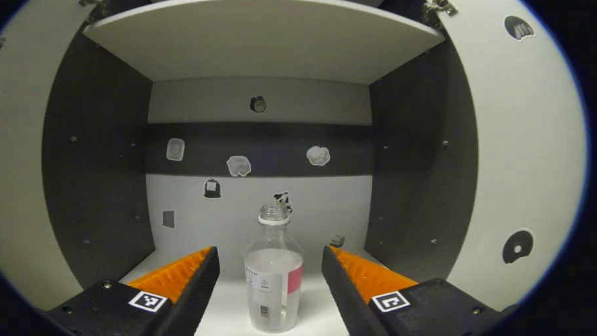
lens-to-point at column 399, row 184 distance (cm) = 35
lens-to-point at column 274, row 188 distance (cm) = 40
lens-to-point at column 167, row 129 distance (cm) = 35
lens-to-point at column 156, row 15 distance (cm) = 14
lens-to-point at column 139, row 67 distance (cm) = 26
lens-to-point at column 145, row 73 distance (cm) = 29
